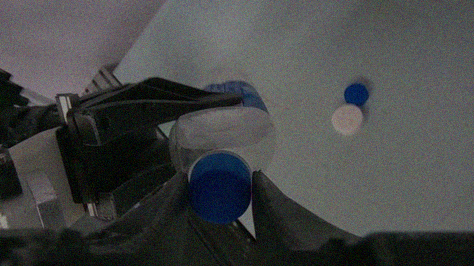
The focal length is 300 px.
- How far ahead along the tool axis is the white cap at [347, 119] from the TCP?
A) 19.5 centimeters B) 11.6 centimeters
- A) 19.5 centimeters
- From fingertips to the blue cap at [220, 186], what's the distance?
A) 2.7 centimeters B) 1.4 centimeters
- B) 1.4 centimeters
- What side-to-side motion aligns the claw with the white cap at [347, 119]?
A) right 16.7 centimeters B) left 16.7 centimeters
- A) right 16.7 centimeters
